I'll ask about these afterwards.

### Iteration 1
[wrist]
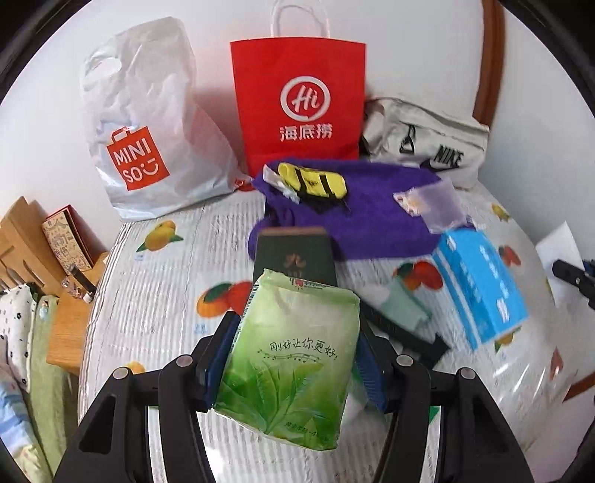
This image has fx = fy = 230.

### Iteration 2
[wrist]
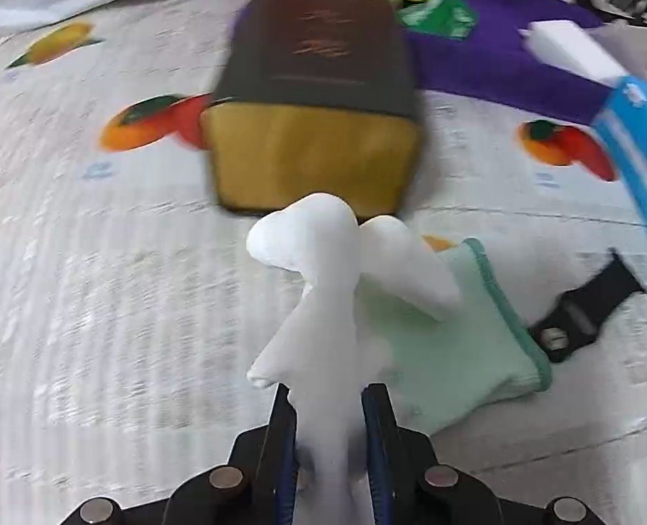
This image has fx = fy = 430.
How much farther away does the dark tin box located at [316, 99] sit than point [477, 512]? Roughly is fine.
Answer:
0.07 metres farther.
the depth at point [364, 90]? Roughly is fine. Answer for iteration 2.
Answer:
About 0.14 metres from the camera.
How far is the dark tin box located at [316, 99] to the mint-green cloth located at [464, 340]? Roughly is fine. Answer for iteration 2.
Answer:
About 0.10 metres, straight-line.
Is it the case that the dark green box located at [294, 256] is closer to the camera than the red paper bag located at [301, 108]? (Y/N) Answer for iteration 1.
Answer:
Y.
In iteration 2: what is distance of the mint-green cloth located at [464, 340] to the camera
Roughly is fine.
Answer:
Looks like 0.15 metres.
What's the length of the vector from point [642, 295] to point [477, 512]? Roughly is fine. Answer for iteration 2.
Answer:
0.19 metres or so.
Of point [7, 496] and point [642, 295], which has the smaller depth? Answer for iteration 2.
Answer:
That's point [7, 496].
